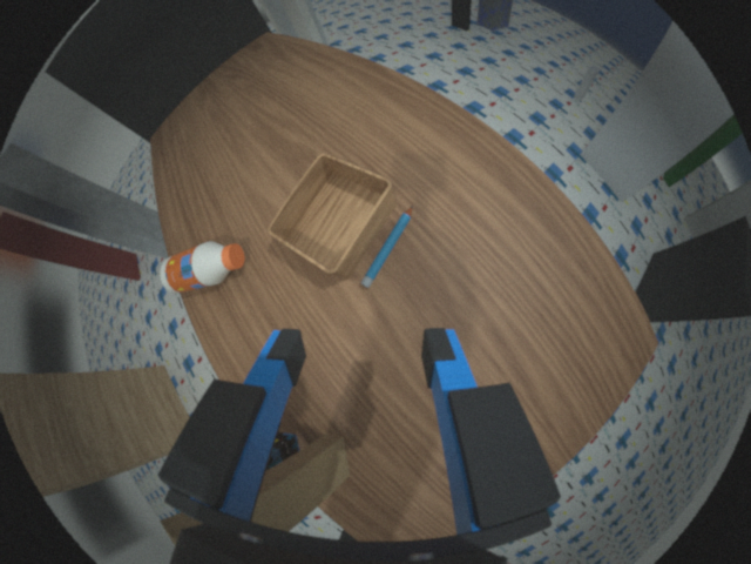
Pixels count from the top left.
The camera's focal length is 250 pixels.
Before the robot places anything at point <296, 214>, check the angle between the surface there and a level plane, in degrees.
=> 89
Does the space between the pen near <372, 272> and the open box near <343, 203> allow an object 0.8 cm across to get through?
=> yes
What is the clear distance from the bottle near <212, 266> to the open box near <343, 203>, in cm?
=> 5.7
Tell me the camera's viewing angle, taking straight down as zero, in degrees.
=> 13
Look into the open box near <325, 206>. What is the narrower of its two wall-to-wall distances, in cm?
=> 8.7
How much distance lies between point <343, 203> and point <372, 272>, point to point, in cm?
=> 8.9
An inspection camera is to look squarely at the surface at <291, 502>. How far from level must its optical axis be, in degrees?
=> 13
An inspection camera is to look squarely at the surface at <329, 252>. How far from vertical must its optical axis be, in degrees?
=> 0
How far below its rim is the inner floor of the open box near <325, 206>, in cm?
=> 4.0
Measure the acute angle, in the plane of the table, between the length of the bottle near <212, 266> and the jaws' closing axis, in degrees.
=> 6
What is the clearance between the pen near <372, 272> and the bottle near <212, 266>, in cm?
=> 14.7
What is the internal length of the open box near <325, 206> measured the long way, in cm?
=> 9.9
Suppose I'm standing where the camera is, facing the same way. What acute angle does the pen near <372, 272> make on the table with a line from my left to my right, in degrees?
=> 58
